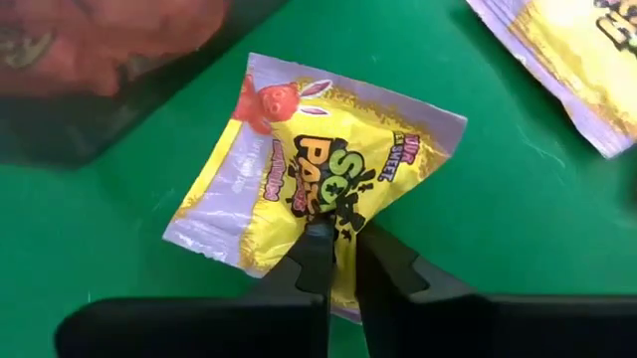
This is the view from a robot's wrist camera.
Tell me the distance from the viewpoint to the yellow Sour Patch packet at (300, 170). About 10.5 cm.
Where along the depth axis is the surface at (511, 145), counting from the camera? About 11.2 cm.
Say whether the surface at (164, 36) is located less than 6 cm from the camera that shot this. No.
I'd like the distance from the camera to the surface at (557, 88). About 10.8 cm.
